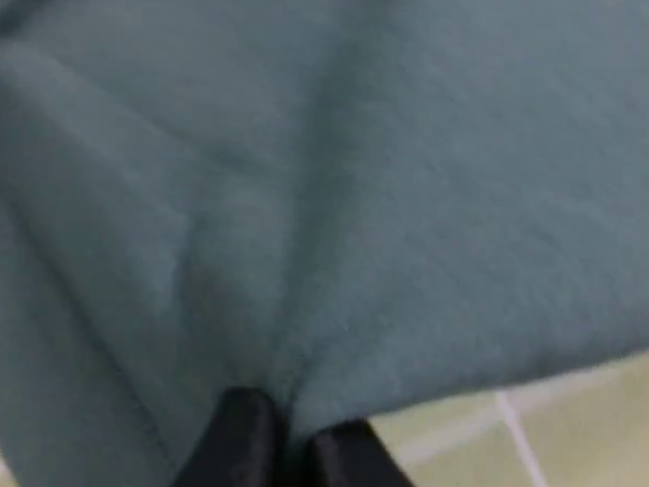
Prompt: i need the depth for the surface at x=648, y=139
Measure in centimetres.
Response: I'd say 21.0 cm.

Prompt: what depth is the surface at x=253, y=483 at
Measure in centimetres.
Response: Around 9.1 cm.

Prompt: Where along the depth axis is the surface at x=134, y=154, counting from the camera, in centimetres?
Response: About 20.8 cm from the camera.

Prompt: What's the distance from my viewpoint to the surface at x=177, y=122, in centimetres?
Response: The surface at x=177, y=122 sits about 21.0 cm away.

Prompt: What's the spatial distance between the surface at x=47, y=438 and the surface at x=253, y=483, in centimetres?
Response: About 14.8 cm, straight-line.

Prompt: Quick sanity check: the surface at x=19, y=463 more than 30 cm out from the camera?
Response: No

